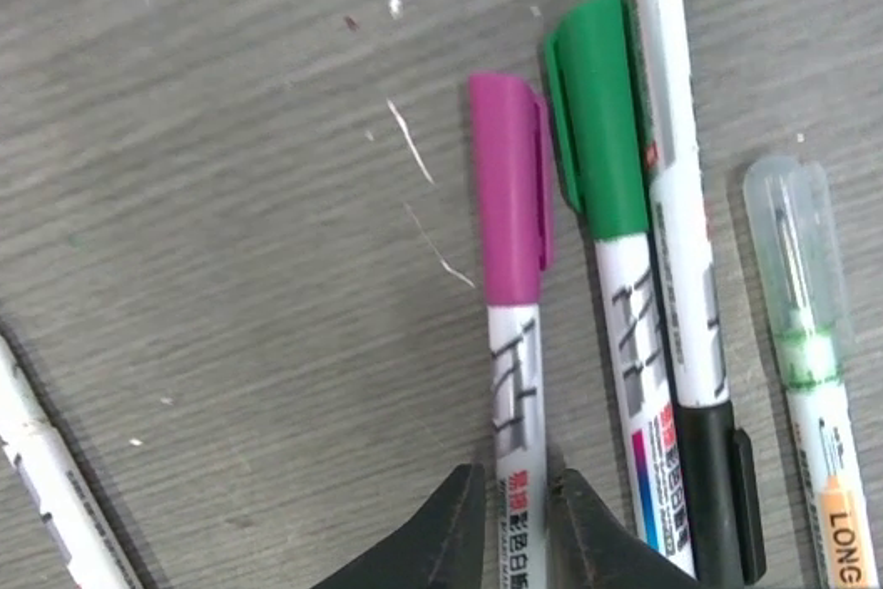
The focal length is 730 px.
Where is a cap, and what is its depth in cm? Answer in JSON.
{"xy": [509, 107], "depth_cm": 12.7}
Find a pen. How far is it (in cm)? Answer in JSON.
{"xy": [37, 454], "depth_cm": 14.4}
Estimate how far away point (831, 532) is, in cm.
14.4
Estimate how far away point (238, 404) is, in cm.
15.0
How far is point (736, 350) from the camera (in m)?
0.15
